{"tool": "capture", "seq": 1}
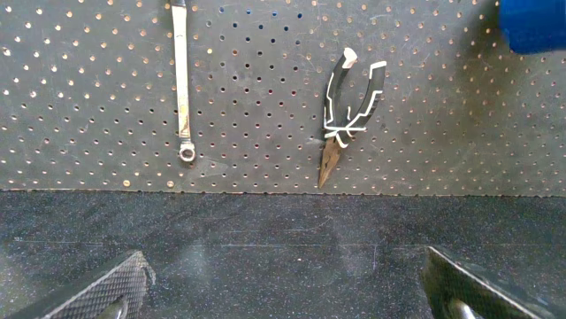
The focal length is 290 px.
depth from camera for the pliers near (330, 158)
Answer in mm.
The distance from the camera to the pliers near (330, 158) is 355 millimeters.
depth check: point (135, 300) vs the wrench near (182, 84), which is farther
In terms of distance to the camera, between point (135, 300) and the wrench near (182, 84) the larger belongs to the wrench near (182, 84).
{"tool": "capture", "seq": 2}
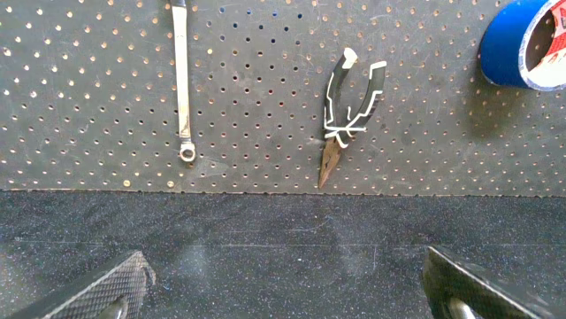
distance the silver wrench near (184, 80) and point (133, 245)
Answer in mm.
A straight line from the silver wrench near (184, 80) to point (133, 245) would be 177 millimeters long.
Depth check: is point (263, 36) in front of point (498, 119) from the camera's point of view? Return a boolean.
true
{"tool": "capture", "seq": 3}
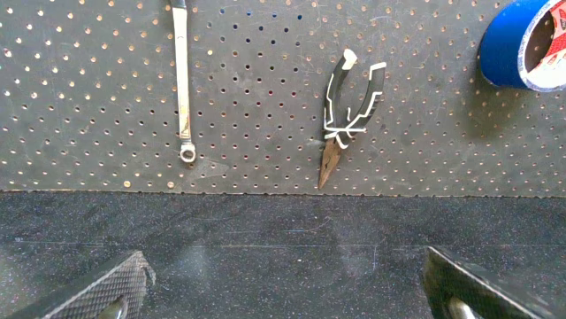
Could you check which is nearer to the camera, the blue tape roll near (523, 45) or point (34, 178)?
Of the blue tape roll near (523, 45) and point (34, 178), the one in front from the camera's view is the blue tape roll near (523, 45).
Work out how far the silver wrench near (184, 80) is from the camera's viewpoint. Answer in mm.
The distance between the camera and the silver wrench near (184, 80) comes out to 301 millimeters.
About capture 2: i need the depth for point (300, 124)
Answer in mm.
From the lens, point (300, 124) is about 337 millimeters away.
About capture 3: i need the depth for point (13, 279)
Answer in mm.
Measured from the camera, point (13, 279) is 247 millimeters away.
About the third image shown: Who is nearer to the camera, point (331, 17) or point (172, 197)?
Between point (331, 17) and point (172, 197), the one that comes first in depth is point (331, 17).
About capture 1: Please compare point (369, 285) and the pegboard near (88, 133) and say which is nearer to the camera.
Checking point (369, 285) against the pegboard near (88, 133), the one with less depth is point (369, 285).
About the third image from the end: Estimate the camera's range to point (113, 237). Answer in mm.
The distance between the camera and point (113, 237) comes out to 293 millimeters.
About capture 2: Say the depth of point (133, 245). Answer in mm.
Seen from the camera, point (133, 245) lies at a depth of 287 millimeters.
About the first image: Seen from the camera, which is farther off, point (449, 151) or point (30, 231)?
Of point (449, 151) and point (30, 231), the one with the larger depth is point (449, 151).
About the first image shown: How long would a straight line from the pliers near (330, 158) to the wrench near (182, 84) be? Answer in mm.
distance from the pliers near (330, 158) to the wrench near (182, 84) is roughly 191 millimeters
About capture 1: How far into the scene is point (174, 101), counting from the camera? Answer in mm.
The distance between the lens and point (174, 101) is 314 millimeters.
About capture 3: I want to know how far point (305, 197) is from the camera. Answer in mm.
Point (305, 197) sits 374 millimeters from the camera.
